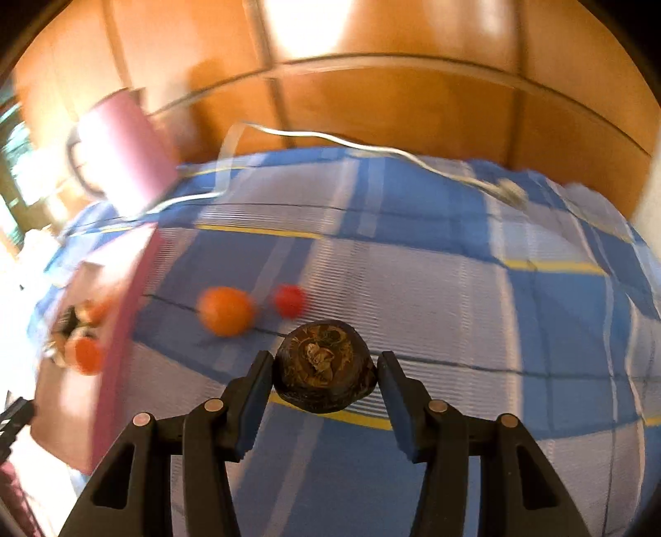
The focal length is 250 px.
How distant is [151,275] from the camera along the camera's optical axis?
0.788 feet

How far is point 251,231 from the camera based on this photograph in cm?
26.1

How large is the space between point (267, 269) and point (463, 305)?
168 mm

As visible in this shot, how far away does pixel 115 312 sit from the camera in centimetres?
17.4

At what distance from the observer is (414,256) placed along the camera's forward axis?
0.211 m

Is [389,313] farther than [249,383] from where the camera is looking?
Yes

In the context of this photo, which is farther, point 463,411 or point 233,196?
point 233,196

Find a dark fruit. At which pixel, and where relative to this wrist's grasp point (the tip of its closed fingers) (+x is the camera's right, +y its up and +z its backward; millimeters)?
(325,378), offset (-1, -1, 28)

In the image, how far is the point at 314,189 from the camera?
29.5 centimetres

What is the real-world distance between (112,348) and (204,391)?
10.1 cm

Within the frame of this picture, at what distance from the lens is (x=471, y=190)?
222 mm

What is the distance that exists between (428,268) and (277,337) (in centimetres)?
13.4

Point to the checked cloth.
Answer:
[413,269]

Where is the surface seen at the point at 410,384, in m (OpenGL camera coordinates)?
(0.032, -0.036, -0.087)

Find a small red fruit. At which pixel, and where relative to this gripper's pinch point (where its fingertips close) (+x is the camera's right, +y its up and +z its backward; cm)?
(290, 300), offset (-2.5, 2.8, -4.8)

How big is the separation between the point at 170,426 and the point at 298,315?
126 mm

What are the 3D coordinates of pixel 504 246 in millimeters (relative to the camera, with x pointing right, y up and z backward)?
(171, 40, -196)

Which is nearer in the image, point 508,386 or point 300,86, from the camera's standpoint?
point 508,386

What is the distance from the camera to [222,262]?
0.779ft

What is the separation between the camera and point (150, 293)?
22.3 centimetres

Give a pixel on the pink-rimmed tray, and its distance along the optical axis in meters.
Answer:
[124,306], 0.188 meters
